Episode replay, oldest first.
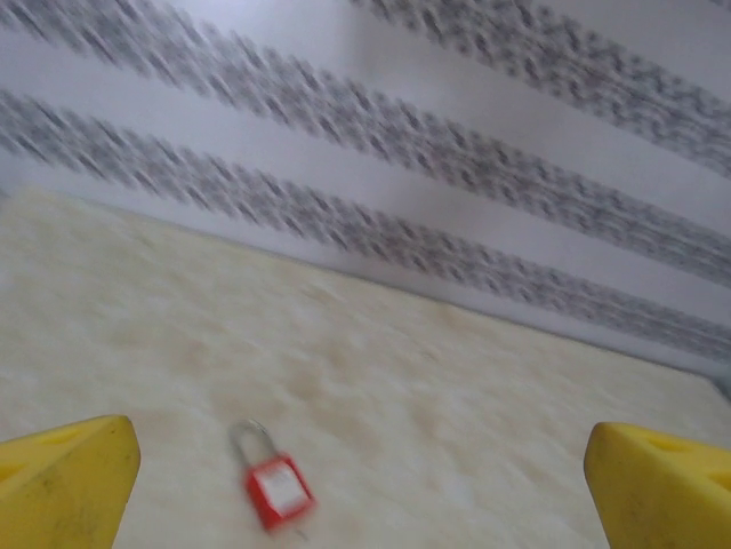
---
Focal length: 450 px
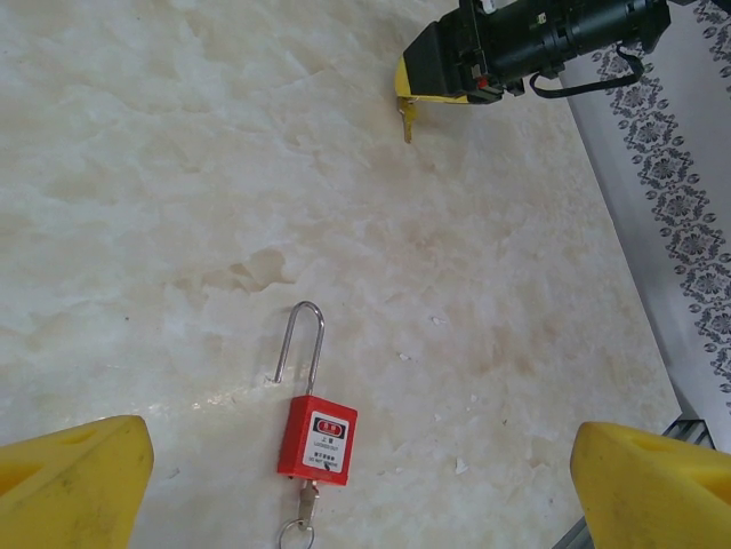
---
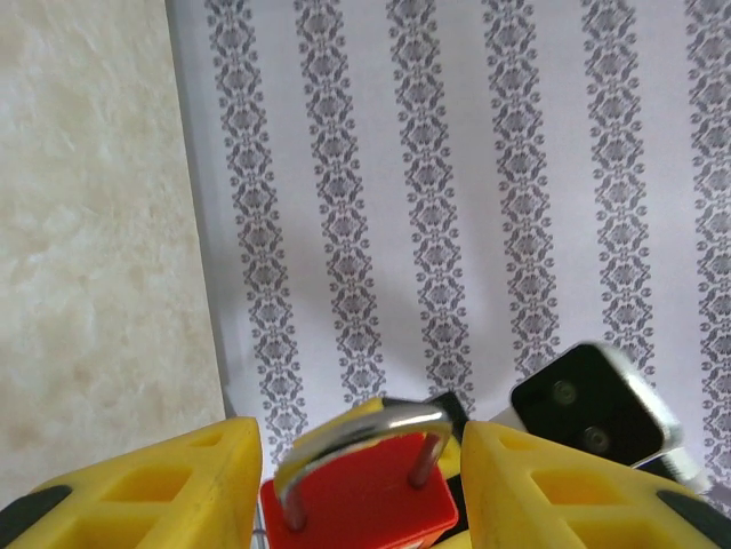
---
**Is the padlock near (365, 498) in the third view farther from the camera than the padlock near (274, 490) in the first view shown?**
No.

